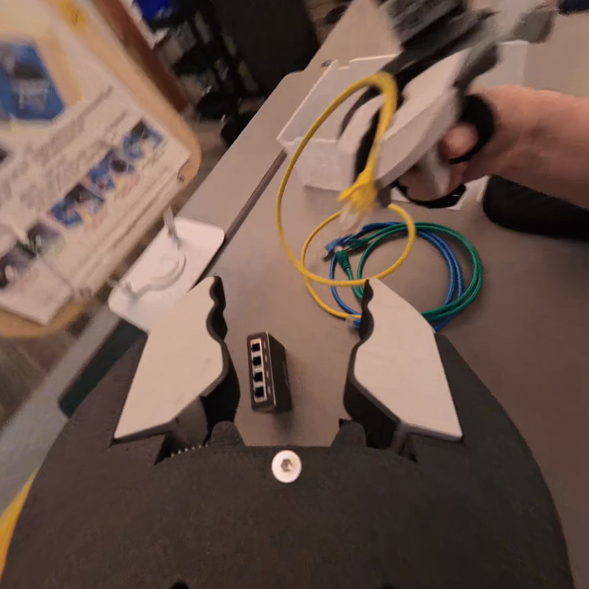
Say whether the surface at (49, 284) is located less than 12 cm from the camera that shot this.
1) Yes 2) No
2
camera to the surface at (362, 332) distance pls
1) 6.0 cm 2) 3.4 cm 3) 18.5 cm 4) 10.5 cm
4
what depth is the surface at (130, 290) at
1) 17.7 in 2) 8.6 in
1
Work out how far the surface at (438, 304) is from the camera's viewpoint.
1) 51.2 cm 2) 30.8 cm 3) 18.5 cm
2
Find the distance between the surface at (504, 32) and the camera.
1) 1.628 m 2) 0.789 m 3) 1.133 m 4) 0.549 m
4
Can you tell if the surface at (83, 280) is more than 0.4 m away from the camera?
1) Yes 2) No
2
